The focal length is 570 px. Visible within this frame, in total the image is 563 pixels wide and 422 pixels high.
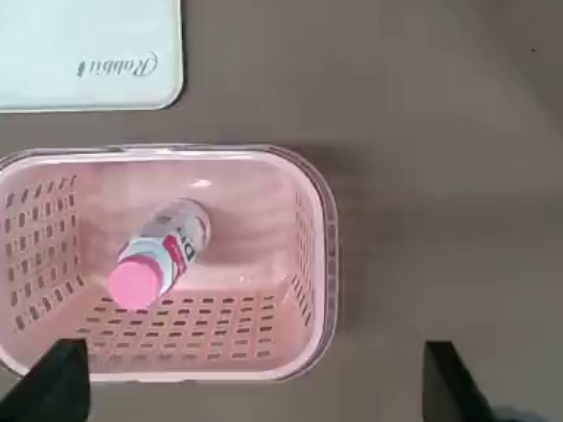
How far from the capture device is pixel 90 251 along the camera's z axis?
0.64 m

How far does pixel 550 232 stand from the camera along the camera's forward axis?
2.075 ft

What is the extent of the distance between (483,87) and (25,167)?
1.504 ft

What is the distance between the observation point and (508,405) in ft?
2.21

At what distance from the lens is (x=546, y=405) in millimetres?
673

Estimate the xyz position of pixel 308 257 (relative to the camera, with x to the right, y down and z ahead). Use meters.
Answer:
(0.025, 0.041, 0.522)

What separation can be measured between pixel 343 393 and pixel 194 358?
9.19 inches

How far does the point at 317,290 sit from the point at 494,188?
274mm

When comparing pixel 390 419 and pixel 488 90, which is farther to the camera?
pixel 390 419

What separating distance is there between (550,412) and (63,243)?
1.908 ft

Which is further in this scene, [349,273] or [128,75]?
[349,273]

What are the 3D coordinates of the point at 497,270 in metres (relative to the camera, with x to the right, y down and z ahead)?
(0.243, 0.066, 0.643)

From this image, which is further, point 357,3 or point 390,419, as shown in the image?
point 390,419

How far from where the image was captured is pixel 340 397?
0.68 m

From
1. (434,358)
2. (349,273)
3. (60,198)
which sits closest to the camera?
(434,358)

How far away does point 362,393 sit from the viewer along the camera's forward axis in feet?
2.21

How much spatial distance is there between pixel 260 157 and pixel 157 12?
24.4 centimetres

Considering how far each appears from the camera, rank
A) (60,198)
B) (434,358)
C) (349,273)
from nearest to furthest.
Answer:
(434,358)
(60,198)
(349,273)

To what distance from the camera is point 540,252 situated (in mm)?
638

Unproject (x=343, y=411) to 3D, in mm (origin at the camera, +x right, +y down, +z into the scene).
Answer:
(72, 231, 679)

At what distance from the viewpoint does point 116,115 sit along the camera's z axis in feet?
2.02

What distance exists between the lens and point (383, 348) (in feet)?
2.17

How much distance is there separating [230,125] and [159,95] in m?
0.08
